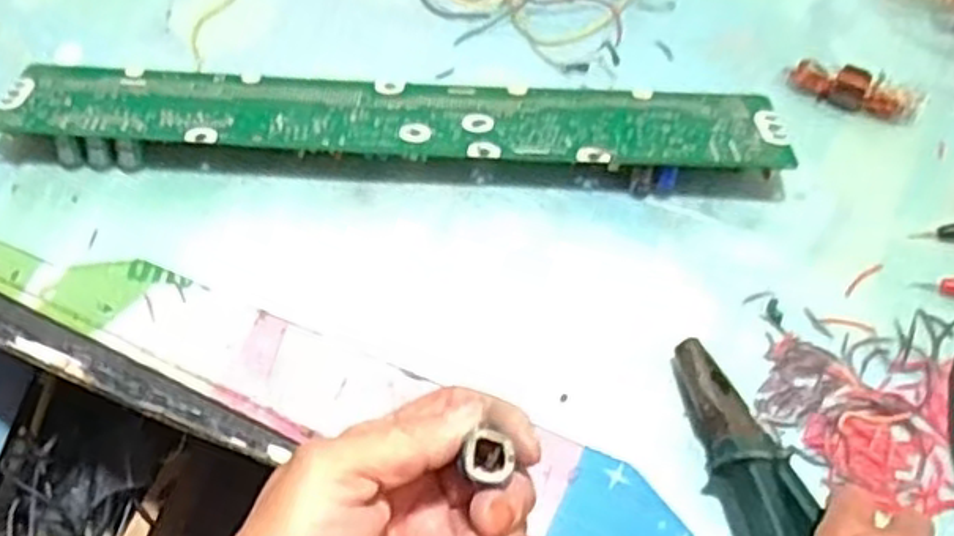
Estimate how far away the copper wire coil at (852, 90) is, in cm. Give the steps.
Edges: (789, 68), (915, 110)
Actual size ≈ 8.8 cm
Size in the image = sqrt((915 - 789)^2 + (110 - 68)^2) = 133 px
Focal length ≈ 910 px
Distance from the camera = focal length * actual size / size in the image = 910 * 8.8 / 133 = 60.2 cm
